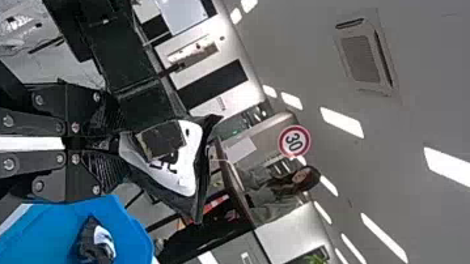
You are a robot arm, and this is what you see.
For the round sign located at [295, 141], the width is 0.4m.
